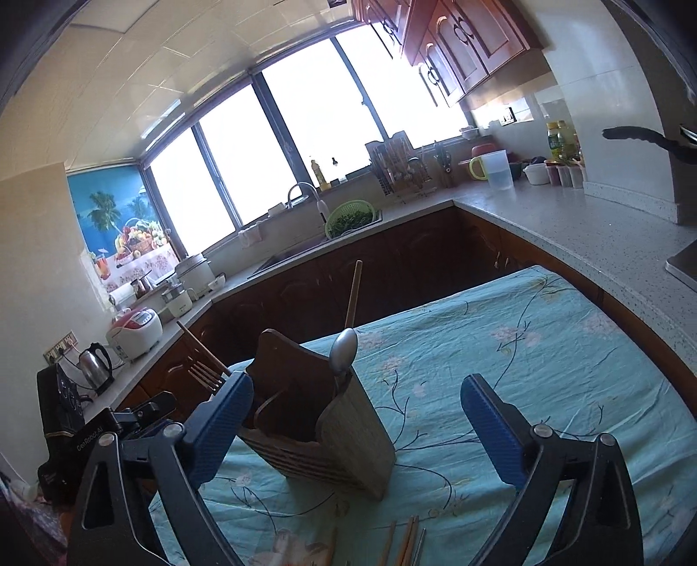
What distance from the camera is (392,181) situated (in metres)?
1.41

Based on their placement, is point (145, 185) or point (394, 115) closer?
point (394, 115)

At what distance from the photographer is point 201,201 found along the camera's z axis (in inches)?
73.24

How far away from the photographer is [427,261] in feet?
4.00

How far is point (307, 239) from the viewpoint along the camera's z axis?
1748 millimetres

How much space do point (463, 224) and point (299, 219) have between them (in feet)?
3.52

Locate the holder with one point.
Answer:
(318,418)

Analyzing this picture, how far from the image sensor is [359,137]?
1.60 m

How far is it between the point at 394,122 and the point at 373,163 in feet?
1.61

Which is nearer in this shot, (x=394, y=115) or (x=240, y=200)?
(x=394, y=115)

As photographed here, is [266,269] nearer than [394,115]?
Yes

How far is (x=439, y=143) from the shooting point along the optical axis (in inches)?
50.14

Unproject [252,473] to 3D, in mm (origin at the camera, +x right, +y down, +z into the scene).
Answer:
(-142, 244, 298)

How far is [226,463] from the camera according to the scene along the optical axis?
327mm

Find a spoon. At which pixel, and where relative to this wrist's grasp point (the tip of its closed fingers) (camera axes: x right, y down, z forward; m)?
(344,346), offset (-0.007, -0.002, 0.059)

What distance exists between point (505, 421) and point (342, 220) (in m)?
1.46

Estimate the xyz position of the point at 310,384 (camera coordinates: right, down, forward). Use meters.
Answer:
(-0.039, 0.078, 0.232)

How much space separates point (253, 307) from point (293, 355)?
1.27 m

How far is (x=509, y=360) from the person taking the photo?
0.987 feet
